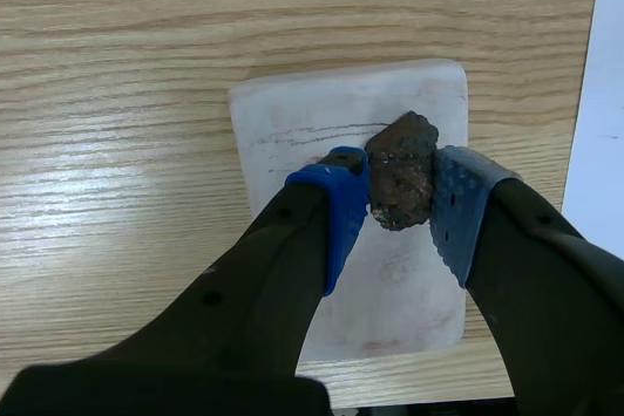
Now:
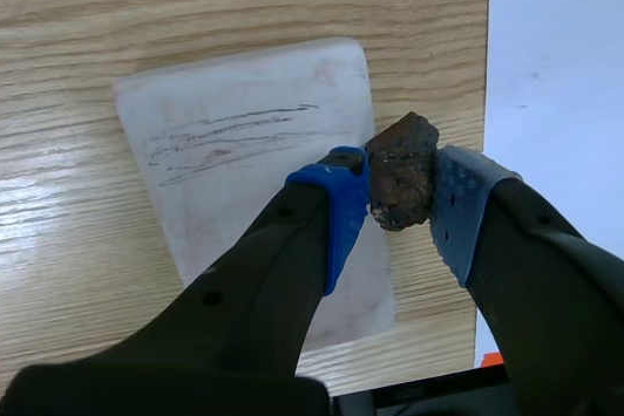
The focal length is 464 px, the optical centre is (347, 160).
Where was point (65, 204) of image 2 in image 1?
[166, 194]
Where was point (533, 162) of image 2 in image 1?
[616, 192]
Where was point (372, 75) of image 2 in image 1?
[469, 97]
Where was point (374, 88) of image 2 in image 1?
[470, 109]
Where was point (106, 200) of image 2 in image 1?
[203, 194]
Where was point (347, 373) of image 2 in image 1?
[404, 384]
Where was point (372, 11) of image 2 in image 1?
[474, 35]
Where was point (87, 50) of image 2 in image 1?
[206, 56]
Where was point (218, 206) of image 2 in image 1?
hidden
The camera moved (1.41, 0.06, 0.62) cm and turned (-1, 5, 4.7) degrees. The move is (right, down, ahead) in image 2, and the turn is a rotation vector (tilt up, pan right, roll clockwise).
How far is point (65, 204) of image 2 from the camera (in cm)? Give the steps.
Same point in image 1: (166, 194)
Lens distortion: small
Corrected for the turn = (166, 194) rotated by (1, -5, -4.7) degrees = (121, 204)
Parallax in x = 121 - 65 = 56 px
Pixels from centre = 121 - 347 = -226 px
Depth = (focal length × move right - pixels from centre × move ahead) / parallax = (464 × 1.41 - (-226) × 0.62) / 56 = (654.24 - (-140.12)) / 56 = 794.36 / 56 = 14.2 cm
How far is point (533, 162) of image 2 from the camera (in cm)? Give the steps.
Same point in image 1: (616, 192)
Lens distortion: small
Corrected for the turn = (616, 192) rotated by (1, -5, -4.7) degrees = (566, 163)
Parallax in x = 566 - 533 = 33 px
Pixels from centre = 566 - 347 = 219 px
Depth = (focal length × move right - pixels from centre × move ahead) / parallax = (464 × 1.41 - 219 × 0.62) / 33 = (654.24 - 135.78) / 33 = 518.46 / 33 = 15.7 cm
